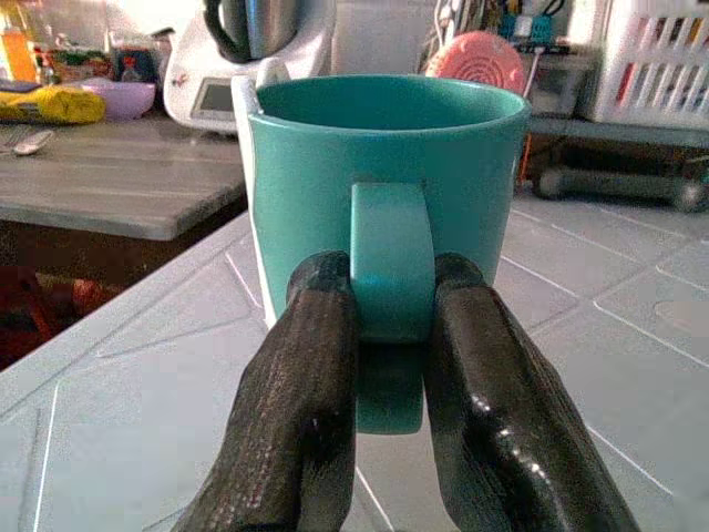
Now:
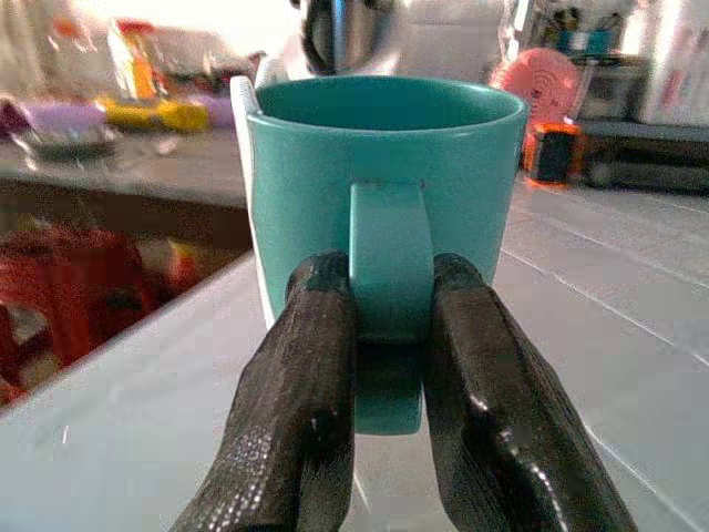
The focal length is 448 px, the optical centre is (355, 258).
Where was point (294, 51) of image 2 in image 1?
[200, 31]
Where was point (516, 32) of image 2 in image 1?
[453, 13]
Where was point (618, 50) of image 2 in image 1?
[565, 37]
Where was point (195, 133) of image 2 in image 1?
[82, 126]
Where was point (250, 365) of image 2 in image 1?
on the gripper
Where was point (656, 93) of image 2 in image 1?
[608, 88]
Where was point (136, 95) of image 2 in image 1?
[11, 76]
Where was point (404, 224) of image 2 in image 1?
moved
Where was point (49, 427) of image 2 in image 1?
out of view
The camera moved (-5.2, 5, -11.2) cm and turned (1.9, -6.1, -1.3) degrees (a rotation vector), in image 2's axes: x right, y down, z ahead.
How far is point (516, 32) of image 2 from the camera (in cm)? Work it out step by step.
In image 1: (453, 13)
Lens distortion: small
Without the rotation = (453, 13) rotated by (-1.9, 6.1, 1.3) degrees = (508, 28)
Disparity in x = 508 - 516 = -8 px, too small to triangulate
Depth by eye ≈ 68.5 cm
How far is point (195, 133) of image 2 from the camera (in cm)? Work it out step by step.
In image 1: (82, 126)
Lens distortion: small
Without the rotation = (82, 126) rotated by (-1.9, 6.1, 1.3) degrees = (148, 144)
Disparity in x = 148 - 195 = -47 px
Pixels from centre = 148 - 355 = -207 px
Depth = (focal length × move right - pixels from centre × move ahead) / disparity = (448 × (-5.2) - (-207) × (-11.2)) / (-47) = (-2329.6 - 2318.4) / (-47) = -4648 / (-47) = 98.9 cm
